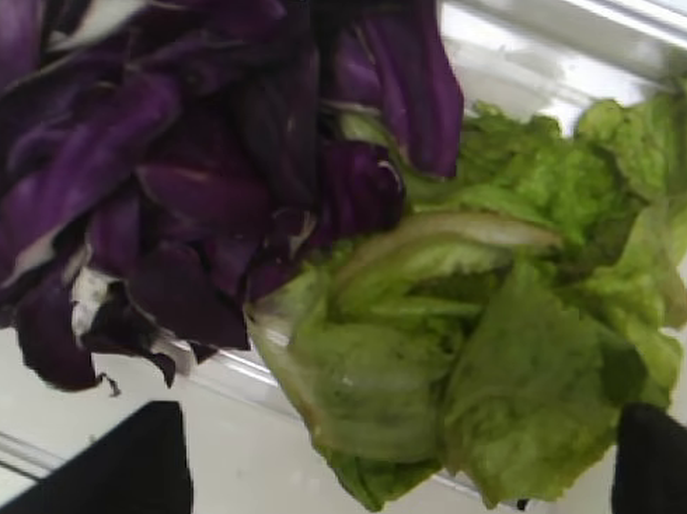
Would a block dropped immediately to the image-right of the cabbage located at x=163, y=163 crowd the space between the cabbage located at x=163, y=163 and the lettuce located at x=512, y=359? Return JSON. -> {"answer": "yes"}
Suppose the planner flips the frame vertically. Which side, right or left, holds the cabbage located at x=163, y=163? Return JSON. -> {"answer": "left"}
